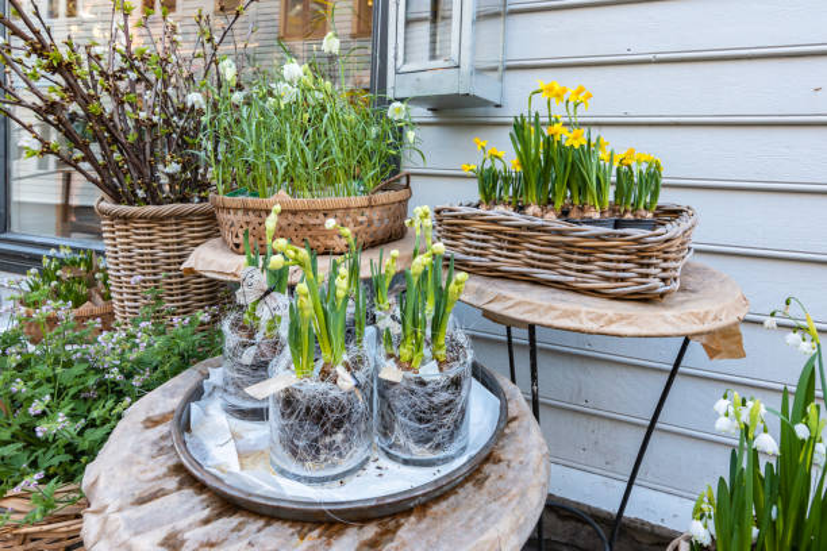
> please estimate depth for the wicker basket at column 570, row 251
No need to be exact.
0.93 m
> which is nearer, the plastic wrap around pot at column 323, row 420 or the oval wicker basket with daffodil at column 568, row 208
The plastic wrap around pot
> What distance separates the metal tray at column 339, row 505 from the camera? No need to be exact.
0.66 m
